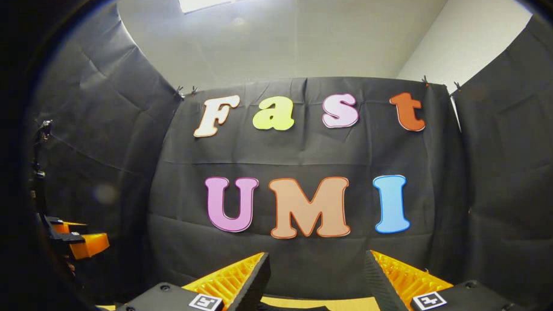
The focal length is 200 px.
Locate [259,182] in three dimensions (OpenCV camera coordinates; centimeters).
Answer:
(-8.2, 14.1, 93.1)

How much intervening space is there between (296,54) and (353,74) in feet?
2.65

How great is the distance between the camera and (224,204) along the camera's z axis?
912 millimetres

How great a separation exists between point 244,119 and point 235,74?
1.84 metres

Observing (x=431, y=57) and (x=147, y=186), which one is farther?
(x=431, y=57)

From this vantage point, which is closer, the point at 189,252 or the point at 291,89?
the point at 189,252

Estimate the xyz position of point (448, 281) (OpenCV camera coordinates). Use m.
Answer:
(0.837, 0.696, 0.499)

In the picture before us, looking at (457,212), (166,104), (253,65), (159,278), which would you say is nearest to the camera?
(457,212)

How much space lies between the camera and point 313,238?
2.561ft

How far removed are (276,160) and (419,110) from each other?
2.901ft

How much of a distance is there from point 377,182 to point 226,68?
250.1cm

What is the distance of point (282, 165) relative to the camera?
94.2cm

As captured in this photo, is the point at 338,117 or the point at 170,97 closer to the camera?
the point at 338,117

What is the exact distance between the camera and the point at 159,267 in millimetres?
848

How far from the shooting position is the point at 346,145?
0.92 meters

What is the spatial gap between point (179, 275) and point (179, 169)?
0.68 metres

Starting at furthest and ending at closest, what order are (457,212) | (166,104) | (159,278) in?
(166,104)
(159,278)
(457,212)

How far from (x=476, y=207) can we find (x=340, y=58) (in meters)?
2.25

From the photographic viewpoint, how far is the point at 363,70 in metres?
2.20

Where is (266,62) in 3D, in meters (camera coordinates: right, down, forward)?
(-0.178, -1.359, 2.311)

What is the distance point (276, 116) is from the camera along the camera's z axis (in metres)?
1.06

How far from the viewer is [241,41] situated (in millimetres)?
2072

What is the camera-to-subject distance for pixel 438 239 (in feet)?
2.04
